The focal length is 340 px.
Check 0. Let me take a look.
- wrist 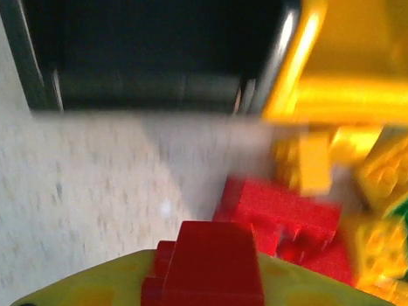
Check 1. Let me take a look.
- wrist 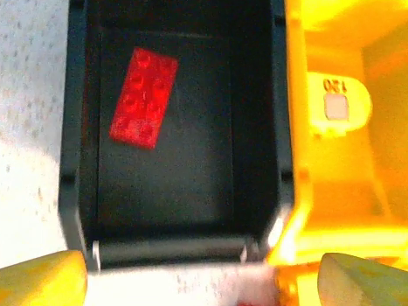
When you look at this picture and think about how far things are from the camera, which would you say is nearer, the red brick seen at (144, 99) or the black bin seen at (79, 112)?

black bin

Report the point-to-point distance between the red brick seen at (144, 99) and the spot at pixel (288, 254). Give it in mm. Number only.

137

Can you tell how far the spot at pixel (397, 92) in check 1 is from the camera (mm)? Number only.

258

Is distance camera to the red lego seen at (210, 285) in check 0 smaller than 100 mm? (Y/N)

Y

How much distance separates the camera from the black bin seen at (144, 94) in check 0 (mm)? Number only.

171

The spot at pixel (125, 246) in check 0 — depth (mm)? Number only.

204

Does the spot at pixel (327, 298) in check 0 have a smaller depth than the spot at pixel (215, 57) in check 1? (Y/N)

Y

